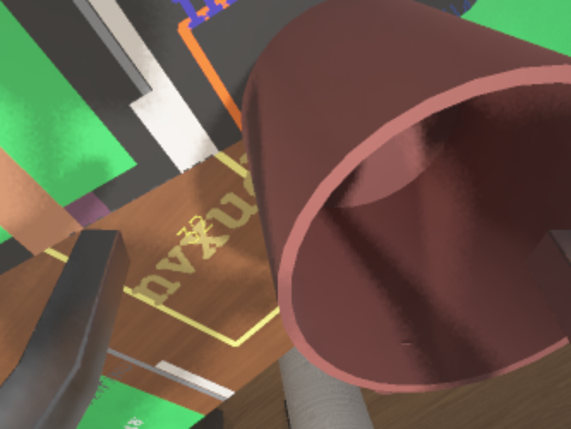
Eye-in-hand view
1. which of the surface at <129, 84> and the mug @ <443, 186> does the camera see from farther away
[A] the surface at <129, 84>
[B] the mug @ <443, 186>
B
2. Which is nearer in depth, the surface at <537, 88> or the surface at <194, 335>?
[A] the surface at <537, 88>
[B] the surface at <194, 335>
A
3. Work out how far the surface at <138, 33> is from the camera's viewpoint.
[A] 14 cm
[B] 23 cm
A
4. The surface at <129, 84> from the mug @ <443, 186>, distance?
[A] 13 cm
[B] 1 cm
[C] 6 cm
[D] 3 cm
A
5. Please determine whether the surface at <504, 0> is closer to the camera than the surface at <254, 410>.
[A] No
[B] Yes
B
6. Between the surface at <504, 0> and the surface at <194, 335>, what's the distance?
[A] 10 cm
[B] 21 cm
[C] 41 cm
B
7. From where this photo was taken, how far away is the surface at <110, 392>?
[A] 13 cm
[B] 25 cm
B
